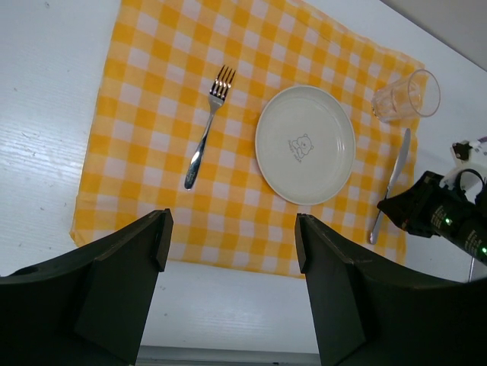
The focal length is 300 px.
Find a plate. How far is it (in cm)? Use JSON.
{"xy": [305, 136], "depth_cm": 51.5}
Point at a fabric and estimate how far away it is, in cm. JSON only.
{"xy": [171, 46], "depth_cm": 42.4}
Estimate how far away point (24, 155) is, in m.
0.365
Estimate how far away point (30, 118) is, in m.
0.367
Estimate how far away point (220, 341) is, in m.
0.464
